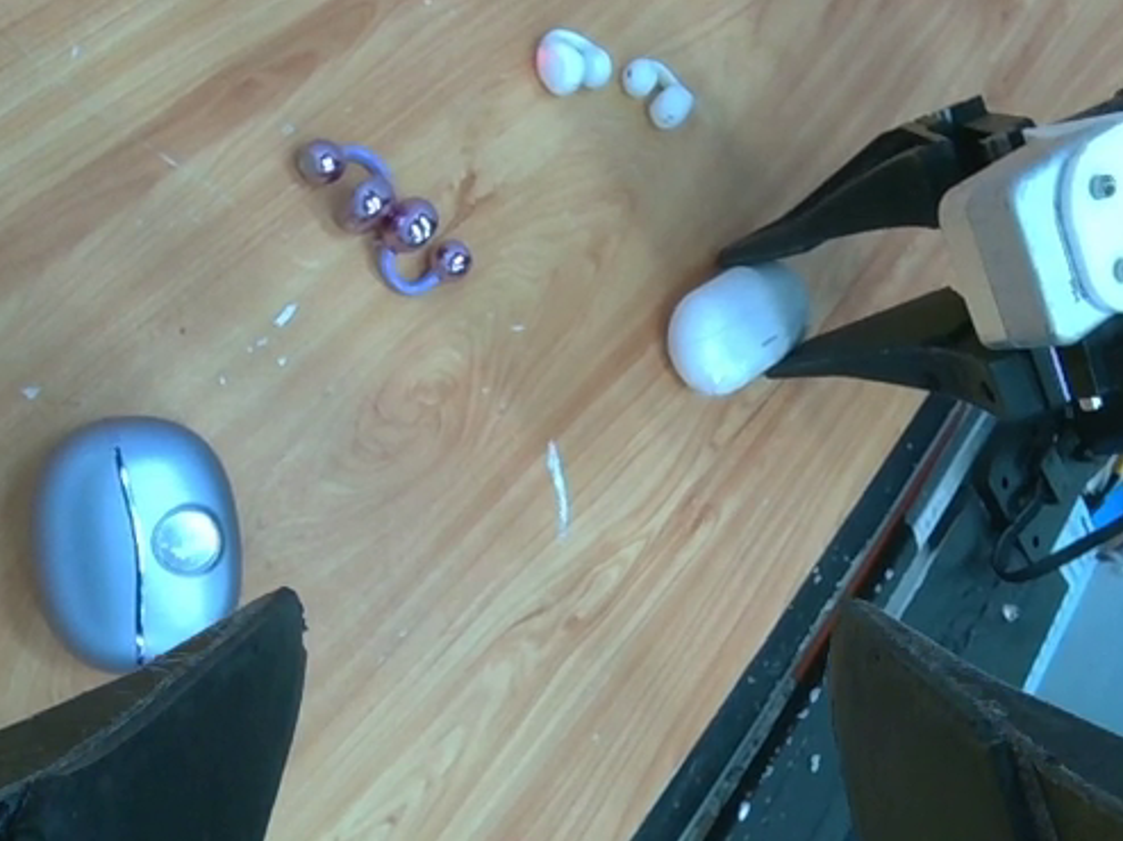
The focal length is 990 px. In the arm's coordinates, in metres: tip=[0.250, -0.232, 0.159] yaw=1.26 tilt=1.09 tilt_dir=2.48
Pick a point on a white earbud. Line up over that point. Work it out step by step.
White earbud: at (571, 60)
Spot straight below the gripper: (260, 598)
Offset right in the image ≈ 0.092 m
Offset up in the image ≈ 0.182 m
Image right, in the arm's axes = (cos(yaw), sin(yaw)) = (cos(1.26), sin(1.26)) = (0.306, 0.952)
Image up, in the arm's axes = (-sin(yaw), cos(yaw)) = (-0.952, 0.306)
Move = offset right * image right + offset up * image up = 0.092 * (0.306, 0.952) + 0.182 * (-0.952, 0.306) = (-0.145, 0.143) m
Goal = tip + move = (0.250, -0.232) + (-0.145, 0.143) = (0.105, -0.089) m
Distance to move = sqrt((-0.145)^2 + 0.143^2) = 0.204 m
Lined up to begin with (within 0.02 m)? 0.204 >= 0.02, so no
